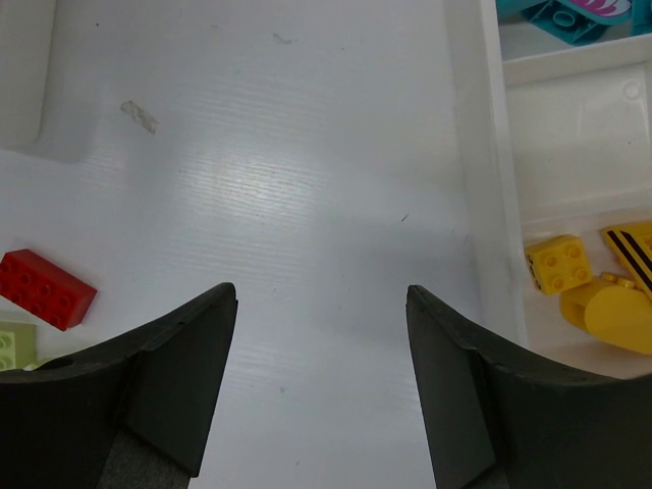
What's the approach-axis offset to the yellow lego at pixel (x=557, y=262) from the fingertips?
78 millimeters

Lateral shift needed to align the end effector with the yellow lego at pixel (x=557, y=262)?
Right: 152 millimeters

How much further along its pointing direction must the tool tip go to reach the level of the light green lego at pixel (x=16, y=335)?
52 millimeters

